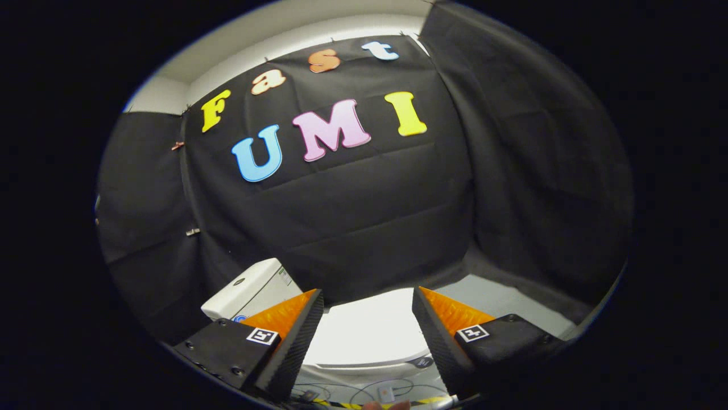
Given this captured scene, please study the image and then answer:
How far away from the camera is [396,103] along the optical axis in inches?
32.91

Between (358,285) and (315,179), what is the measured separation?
0.726 meters

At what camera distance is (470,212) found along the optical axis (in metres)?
1.001

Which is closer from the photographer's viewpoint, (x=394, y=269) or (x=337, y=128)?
(x=337, y=128)

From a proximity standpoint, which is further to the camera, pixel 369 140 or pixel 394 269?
pixel 394 269

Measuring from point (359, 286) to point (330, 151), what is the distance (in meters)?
0.872

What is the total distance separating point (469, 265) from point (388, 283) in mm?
545

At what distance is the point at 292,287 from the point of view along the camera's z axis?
0.540 metres

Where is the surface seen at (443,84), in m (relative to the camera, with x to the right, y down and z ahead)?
(0.452, -0.891, 0.799)

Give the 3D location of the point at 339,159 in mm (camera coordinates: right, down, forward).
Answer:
(-146, -302, 877)

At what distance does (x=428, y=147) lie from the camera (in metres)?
0.887

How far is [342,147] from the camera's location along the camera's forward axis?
869mm

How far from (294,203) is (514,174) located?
110.8cm

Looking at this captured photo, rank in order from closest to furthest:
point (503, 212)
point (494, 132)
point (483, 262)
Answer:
point (494, 132) → point (503, 212) → point (483, 262)

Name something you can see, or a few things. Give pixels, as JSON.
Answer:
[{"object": "white tank", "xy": [249, 290]}, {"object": "cables", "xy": [364, 392]}, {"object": "toilet lid", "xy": [369, 331]}]

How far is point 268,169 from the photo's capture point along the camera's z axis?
2.825ft

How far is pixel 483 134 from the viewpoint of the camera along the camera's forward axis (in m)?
0.769

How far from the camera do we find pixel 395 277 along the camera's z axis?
103.1cm
